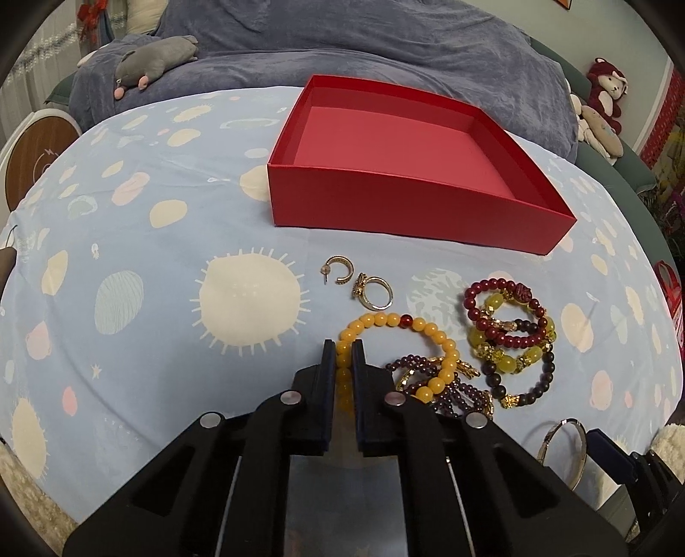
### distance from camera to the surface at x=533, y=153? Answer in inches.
14.0 in

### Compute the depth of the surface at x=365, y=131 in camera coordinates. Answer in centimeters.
26.7 cm

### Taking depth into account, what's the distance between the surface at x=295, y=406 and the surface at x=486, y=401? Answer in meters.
0.106 m

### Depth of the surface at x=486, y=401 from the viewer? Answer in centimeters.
11.6 cm

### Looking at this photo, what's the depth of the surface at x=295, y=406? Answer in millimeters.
73 mm

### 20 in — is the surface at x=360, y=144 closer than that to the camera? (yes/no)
yes

